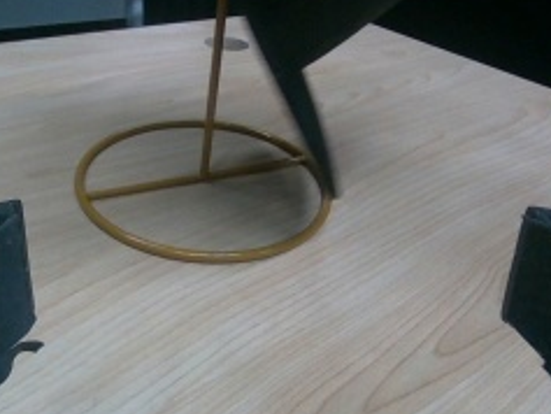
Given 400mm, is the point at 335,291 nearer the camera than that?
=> Yes.
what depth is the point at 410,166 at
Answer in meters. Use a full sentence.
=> The point at 410,166 is at a depth of 0.380m.
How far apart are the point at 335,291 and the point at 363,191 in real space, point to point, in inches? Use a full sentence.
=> The point at 363,191 lies at a distance from the point at 335,291 of about 4.0in.
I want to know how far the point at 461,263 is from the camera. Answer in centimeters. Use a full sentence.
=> The z-distance from the camera to the point at 461,263 is 29.1cm.
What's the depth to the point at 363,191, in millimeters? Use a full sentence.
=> The point at 363,191 sits 339mm from the camera.
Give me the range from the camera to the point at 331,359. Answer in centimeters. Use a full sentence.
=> Relative to the camera, the point at 331,359 sits at a depth of 22.0cm.
